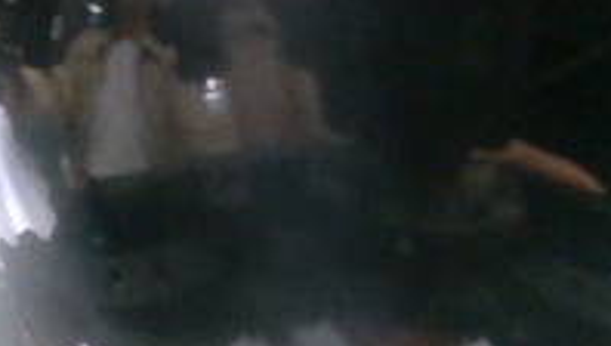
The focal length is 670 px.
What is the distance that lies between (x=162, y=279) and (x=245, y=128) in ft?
0.05

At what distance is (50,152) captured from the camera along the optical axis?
0.167 ft

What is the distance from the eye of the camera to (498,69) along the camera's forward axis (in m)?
0.04

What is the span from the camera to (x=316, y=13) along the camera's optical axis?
0.04 meters

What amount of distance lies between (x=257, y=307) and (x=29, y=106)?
0.078ft

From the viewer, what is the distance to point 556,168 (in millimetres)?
48

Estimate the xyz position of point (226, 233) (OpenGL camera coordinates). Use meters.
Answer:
(-0.006, -0.004, -0.049)

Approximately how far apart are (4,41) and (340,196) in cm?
2.9

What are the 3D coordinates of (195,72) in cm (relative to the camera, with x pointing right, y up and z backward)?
(-0.8, 0.7, -4.6)

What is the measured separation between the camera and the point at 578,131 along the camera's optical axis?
0.155ft

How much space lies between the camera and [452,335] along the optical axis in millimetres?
53

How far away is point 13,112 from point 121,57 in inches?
0.47

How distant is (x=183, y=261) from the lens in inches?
2.00

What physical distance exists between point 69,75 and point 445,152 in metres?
0.03

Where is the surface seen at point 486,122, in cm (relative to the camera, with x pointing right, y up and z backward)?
(1.2, 0.3, -4.6)

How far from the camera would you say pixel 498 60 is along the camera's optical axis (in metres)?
0.04

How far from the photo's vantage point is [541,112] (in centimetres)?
4.6
